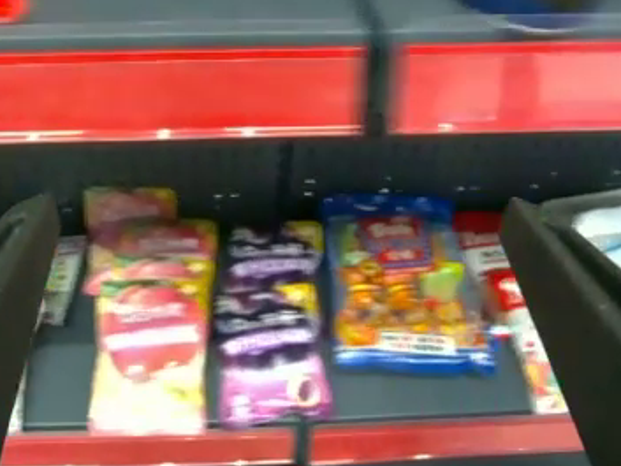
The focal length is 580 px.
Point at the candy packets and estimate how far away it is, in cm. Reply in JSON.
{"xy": [259, 329], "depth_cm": 62.2}
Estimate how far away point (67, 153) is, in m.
0.68
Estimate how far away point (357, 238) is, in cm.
67.5
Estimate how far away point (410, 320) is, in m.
0.61
